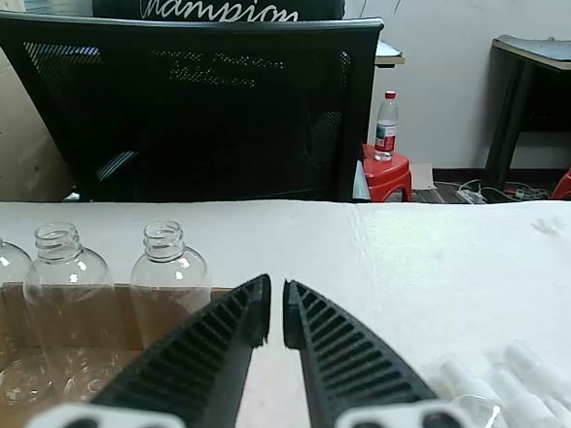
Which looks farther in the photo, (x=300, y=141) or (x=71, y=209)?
(x=300, y=141)

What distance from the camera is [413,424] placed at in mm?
73

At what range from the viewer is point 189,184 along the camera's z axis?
2.218 ft

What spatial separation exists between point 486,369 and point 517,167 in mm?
2245

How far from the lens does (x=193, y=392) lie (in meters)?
0.089

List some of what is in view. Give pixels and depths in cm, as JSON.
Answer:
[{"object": "black chair", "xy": [199, 103], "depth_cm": 57.4}]

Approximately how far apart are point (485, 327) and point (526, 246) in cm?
13.4

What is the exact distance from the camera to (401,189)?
5.019 feet

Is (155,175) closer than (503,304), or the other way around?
(503,304)

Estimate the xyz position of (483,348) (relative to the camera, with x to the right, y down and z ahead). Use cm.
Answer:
(13.6, 9.2, 29.8)

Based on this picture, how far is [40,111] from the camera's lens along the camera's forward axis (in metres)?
0.620

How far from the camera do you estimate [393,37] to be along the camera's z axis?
6.435 feet

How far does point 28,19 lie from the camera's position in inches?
19.35

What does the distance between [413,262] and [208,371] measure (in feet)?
1.049

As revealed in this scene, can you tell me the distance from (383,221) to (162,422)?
396mm

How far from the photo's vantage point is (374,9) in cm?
190.6

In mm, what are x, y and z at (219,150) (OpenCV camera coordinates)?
(-95, -91, 632)

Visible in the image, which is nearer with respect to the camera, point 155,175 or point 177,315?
point 177,315
